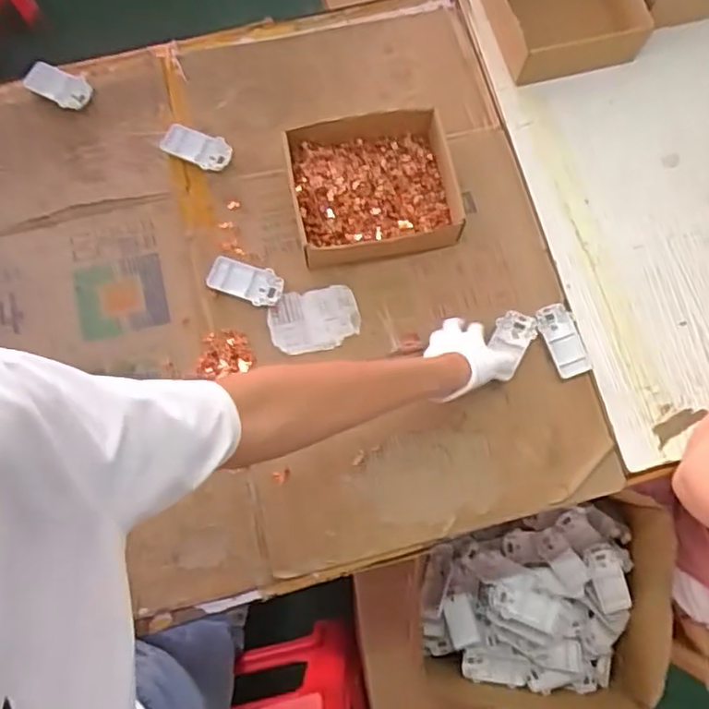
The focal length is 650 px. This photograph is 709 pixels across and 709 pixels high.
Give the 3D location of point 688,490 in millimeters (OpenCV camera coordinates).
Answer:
(392, 160, 768)

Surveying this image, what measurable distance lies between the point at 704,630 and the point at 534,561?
0.998ft

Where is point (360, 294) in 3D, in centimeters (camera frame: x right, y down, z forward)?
(0.8, -7.8, 85.9)

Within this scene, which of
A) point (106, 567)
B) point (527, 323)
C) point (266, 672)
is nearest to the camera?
point (106, 567)

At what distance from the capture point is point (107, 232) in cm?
85.0

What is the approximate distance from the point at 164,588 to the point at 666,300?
71.8cm

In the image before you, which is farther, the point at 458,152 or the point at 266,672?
the point at 266,672

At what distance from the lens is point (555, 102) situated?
3.026 feet

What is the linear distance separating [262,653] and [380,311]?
0.712m

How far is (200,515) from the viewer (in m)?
0.766

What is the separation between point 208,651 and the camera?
959mm

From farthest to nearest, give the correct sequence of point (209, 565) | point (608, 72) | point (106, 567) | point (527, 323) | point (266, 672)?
1. point (266, 672)
2. point (608, 72)
3. point (527, 323)
4. point (209, 565)
5. point (106, 567)

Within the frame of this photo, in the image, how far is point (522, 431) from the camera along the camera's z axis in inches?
31.49

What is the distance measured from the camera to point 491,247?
0.889 meters

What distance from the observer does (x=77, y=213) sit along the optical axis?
0.861m

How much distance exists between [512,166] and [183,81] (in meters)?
0.477

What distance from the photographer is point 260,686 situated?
1143 millimetres

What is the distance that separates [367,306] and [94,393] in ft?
1.750

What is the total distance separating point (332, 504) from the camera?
0.778 m

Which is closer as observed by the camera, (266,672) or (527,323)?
(527,323)

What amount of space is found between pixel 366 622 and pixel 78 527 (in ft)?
2.652

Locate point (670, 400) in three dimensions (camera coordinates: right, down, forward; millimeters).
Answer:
(394, 57, 815)

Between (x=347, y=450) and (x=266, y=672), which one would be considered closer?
(x=347, y=450)
